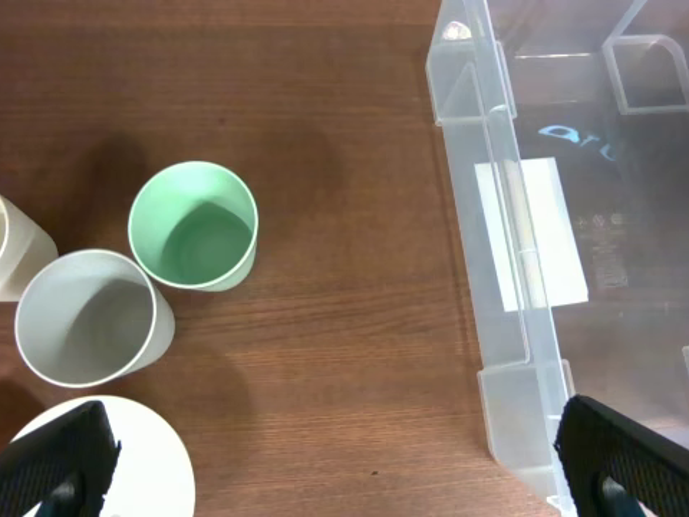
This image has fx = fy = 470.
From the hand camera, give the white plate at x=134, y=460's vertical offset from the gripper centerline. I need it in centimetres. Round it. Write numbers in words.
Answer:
Nineteen centimetres down.
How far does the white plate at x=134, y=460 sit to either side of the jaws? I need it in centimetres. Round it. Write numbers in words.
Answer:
Fourteen centimetres to the left.
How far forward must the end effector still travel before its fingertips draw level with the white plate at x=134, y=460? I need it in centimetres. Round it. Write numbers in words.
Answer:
Fifteen centimetres.
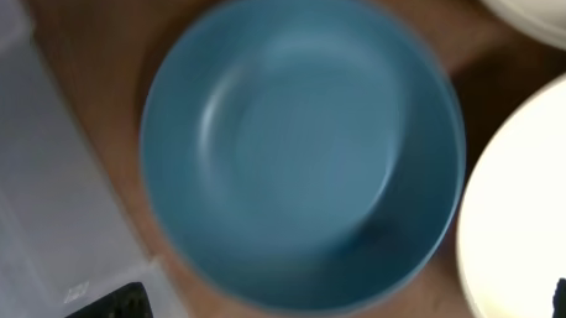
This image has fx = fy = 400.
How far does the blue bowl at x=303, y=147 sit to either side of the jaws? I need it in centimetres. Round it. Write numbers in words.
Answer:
Three centimetres to the left.
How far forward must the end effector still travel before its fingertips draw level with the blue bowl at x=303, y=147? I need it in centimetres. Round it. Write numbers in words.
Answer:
Nineteen centimetres.
